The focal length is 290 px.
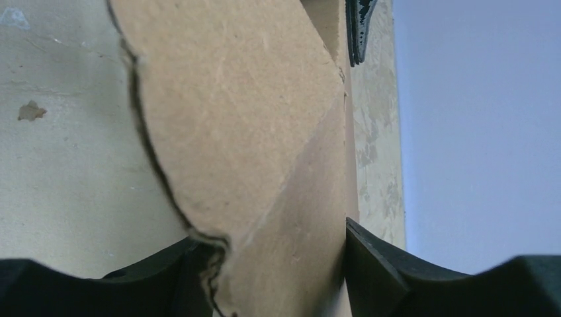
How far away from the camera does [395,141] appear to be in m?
0.521

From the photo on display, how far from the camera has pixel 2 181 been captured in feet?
0.648

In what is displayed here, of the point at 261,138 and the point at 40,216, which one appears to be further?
the point at 40,216

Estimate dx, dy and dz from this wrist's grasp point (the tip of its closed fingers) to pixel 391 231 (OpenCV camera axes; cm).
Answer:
(18.4, 9.3, 34.7)

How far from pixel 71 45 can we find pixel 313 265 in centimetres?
25.8

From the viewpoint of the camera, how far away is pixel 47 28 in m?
0.218

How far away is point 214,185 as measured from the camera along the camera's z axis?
64 mm

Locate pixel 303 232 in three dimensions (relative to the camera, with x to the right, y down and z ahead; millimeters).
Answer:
(5, 21, 87)

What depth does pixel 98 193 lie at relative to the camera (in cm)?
23.2

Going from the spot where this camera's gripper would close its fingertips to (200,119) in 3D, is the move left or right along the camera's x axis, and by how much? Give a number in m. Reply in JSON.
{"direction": "left", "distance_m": 0.017}

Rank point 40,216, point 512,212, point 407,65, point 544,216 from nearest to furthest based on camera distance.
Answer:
point 40,216, point 544,216, point 512,212, point 407,65

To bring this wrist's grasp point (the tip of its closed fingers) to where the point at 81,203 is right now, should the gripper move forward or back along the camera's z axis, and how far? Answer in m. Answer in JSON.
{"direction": "forward", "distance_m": 0.076}

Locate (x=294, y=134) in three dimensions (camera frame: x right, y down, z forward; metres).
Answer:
(0.002, -0.008, 0.080)

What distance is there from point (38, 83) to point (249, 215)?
0.238 m

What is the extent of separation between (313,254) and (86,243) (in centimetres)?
21.5

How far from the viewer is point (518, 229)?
16.85 inches

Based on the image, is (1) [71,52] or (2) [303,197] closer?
(2) [303,197]

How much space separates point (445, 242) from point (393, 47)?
36.9cm

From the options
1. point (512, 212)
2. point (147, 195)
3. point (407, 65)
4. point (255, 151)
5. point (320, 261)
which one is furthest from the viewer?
point (407, 65)

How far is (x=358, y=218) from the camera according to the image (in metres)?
0.440

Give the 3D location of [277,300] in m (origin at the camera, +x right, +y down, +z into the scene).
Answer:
(-0.002, 0.039, 0.081)

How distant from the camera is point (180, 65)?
0.060 m

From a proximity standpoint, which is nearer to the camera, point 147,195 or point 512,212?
point 147,195

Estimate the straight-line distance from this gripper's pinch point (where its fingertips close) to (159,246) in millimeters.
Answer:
166

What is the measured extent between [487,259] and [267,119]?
0.532 meters

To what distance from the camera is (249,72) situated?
0.237 ft
